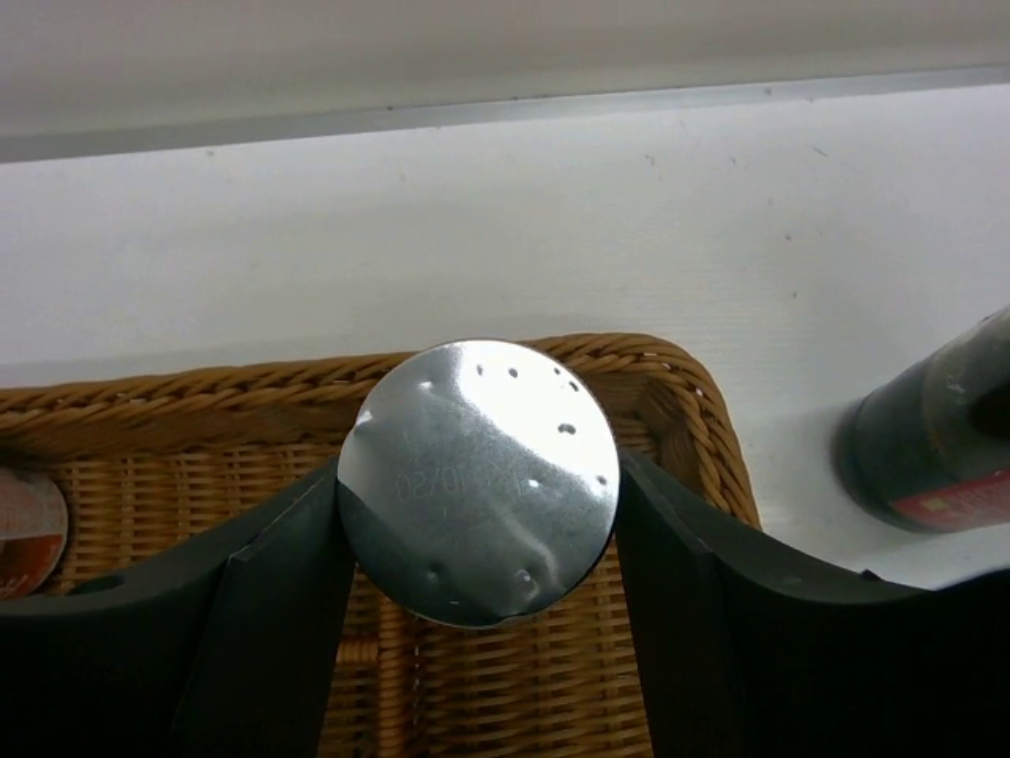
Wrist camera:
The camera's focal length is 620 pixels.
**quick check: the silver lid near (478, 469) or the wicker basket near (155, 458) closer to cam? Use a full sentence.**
The nearer to the camera, of the silver lid near (478, 469) and the wicker basket near (155, 458), is the silver lid.

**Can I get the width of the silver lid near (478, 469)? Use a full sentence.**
To grasp the silver lid near (478, 469), the gripper must open about 2 inches.

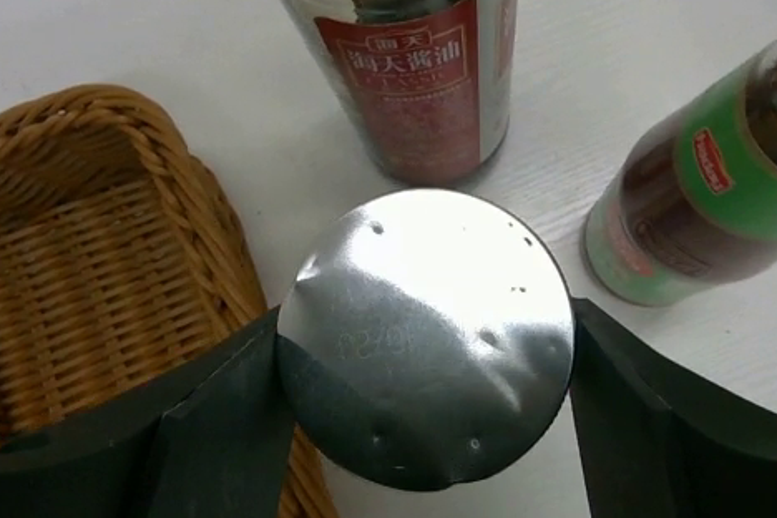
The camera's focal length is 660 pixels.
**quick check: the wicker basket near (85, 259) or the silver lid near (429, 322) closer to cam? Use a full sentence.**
The nearer to the camera, of the wicker basket near (85, 259) and the silver lid near (429, 322), is the silver lid.

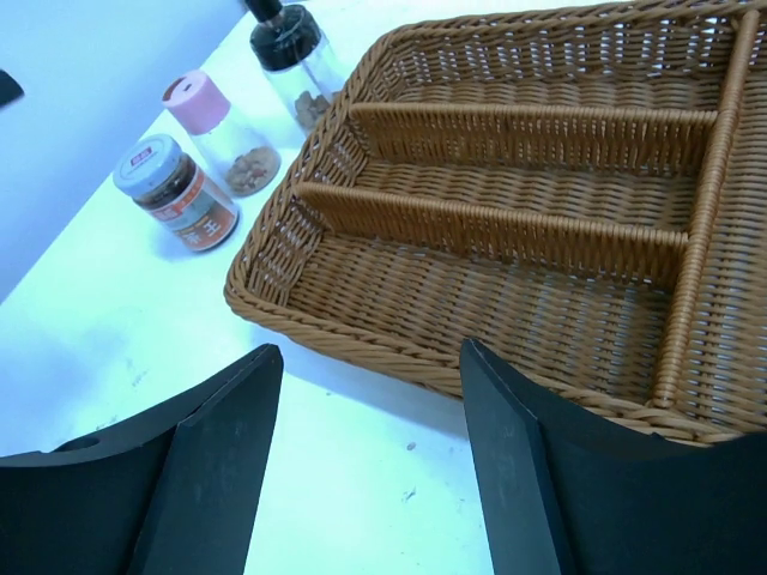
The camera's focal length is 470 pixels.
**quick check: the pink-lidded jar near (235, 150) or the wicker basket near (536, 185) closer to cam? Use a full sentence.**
The nearer to the camera, of the pink-lidded jar near (235, 150) and the wicker basket near (536, 185), is the wicker basket.

